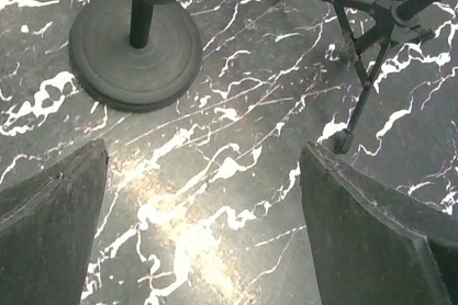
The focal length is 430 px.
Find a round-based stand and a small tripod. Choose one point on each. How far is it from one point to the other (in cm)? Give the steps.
Round-based stand: pixel (133, 79), depth ~ 35.6 cm
Small tripod: pixel (394, 12), depth ~ 34.9 cm
Gap across the image ~ 22.0 cm
Depth gap = 35.6 - 34.9 = 0.7 cm
Straight-line distance = sqrt(gap across the image**2 + depth gap**2) = sqrt(22.0**2 + 0.7**2) = 22.0 cm
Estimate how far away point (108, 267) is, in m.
0.33
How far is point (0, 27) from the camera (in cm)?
36.2
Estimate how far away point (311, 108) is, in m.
0.41
